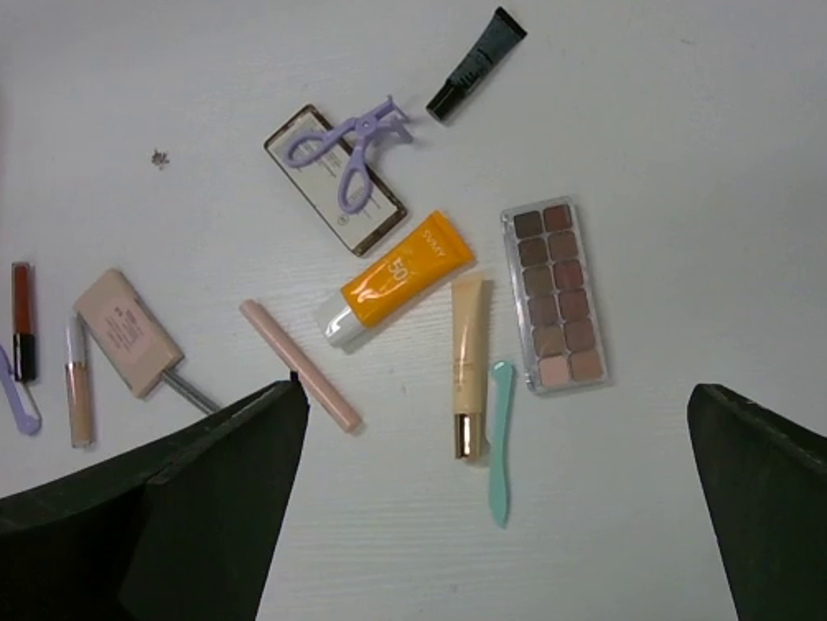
Which way is the purple-blue curler at [369, 126], left or right of the gripper jaws?

left

Please estimate how far the purple-blue curler at [369, 126] lies ahead of the gripper tips along its pointing axis. (in meters) No need to be exact. Number only.

0.33

